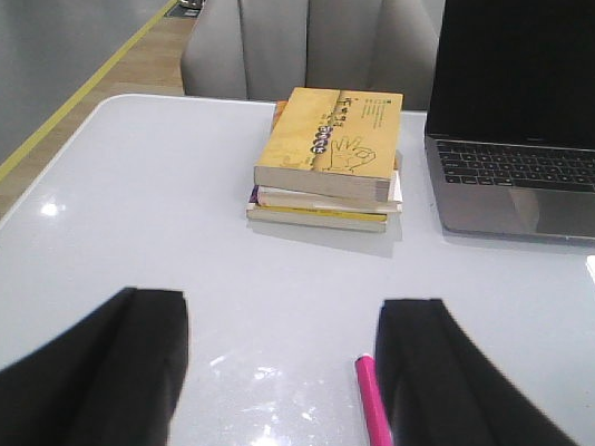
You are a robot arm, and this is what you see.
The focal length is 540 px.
Give me the direct distance from the surface at (333,52) to the surface at (391,28). In centimeters, please. Answer: 12.2 centimeters
please estimate depth for the surface at (275,28)
In centimeters, please. Answer: 104.5 centimeters
Identify the one closer to the camera: the surface at (391,28) or the surface at (561,328). Answer: the surface at (561,328)
How far away from the viewer does the surface at (369,357) sit? In centimeters, please. Answer: 44.1 centimeters
